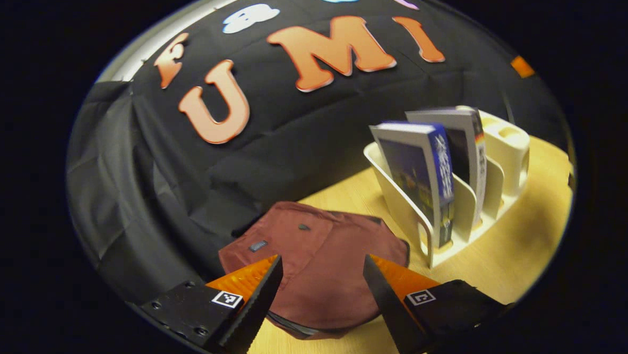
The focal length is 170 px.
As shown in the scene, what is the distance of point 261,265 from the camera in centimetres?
11.8

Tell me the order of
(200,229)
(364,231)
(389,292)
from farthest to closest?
1. (200,229)
2. (364,231)
3. (389,292)

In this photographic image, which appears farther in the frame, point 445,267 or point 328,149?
point 328,149

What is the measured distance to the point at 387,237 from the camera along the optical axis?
308 mm

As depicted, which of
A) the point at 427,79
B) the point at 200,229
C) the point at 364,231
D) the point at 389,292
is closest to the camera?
the point at 389,292

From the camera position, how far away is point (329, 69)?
437 mm

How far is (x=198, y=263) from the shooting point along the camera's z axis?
49.1cm

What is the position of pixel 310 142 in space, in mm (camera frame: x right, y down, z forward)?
(-11, -138, 582)

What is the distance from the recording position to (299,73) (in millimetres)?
440

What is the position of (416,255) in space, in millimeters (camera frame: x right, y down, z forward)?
(209, 180, 265)

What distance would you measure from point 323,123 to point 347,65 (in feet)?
0.798

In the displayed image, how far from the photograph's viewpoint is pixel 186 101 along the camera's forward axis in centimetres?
44.5

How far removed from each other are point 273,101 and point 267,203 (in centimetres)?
47.1

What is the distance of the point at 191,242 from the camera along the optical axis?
0.517m

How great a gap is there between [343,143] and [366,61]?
0.352 meters

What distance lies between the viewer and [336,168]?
0.653 m

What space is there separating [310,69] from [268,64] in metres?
0.139

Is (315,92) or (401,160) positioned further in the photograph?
(315,92)

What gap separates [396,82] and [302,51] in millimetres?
356

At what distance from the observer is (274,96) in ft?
1.551

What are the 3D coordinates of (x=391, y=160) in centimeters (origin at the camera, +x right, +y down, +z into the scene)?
(15.0, -3.8, 30.5)

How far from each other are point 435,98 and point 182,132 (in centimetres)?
102.2

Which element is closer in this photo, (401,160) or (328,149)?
(401,160)
